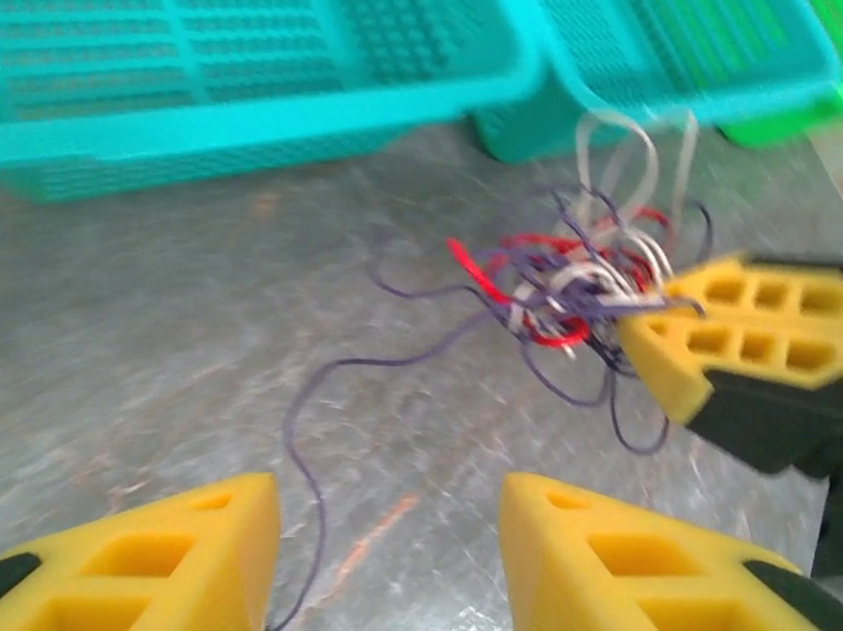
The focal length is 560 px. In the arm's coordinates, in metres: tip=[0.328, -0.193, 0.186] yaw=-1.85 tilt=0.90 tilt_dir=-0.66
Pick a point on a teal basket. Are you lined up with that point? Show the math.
Teal basket: pixel (101, 70)
Where the gripper would land if lowered vertically: (222, 502)
Offset right in the picture ≈ -0.080 m
Offset up in the picture ≈ 0.203 m
Picture right, in the arm's axes = (cos(yaw), sin(yaw)) = (cos(-1.85), sin(-1.85)) = (-0.276, -0.961)
Picture up, in the arm's axes = (-sin(yaw), cos(yaw)) = (0.961, -0.276)
Move = offset right × picture right + offset up × picture up = -0.080 × (-0.276, -0.961) + 0.203 × (0.961, -0.276) = (0.217, 0.021) m
New position = tip + move = (0.328, -0.193) + (0.217, 0.021) = (0.545, -0.172) m
Length of the move = √(0.217² + 0.021²) = 0.218 m
Lined up (within 0.02 m)? 0.218 ≥ 0.02, so no
